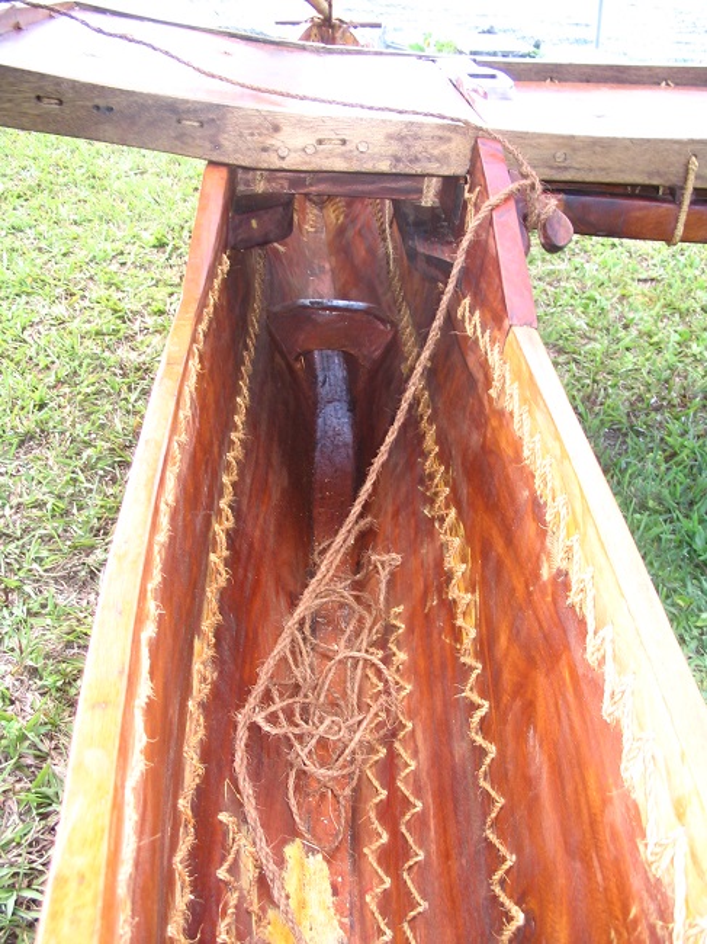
In this picture, how far from the camera is the rope tied to crossbeam located at <685, 199>?
[A] 10.0 feet [B] 6.0 feet
Answer:
B
What depth does the camera see the fibrous coir rope located at <338, 551> at?
[A] 3.0 feet [B] 5.8 feet [C] 11.4 feet [D] 22.5 feet
Answer:
B
Not the pixel distance, the real one: how far is the wooden plank located at <340, 185> from the rope tied to crossbeam located at <685, 199>?
[A] 0.9 feet [B] 1.9 feet
Answer:
B
Looking at this photo, is the spot at pixel <202, 118> farther from the camera than the spot at pixel <3, 465>?
[A] Yes [B] No
Answer:
B
From the camera, how far is the wooden plank located at <340, 185>?
[A] 6.2 feet [B] 2.9 feet [C] 4.2 feet [D] 2.0 feet
Answer:
A
Which of the spot at pixel <568, 732> and the spot at pixel <50, 525> is at the front, depth-wise?
[A] the spot at pixel <50, 525> [B] the spot at pixel <568, 732>
Answer:
B
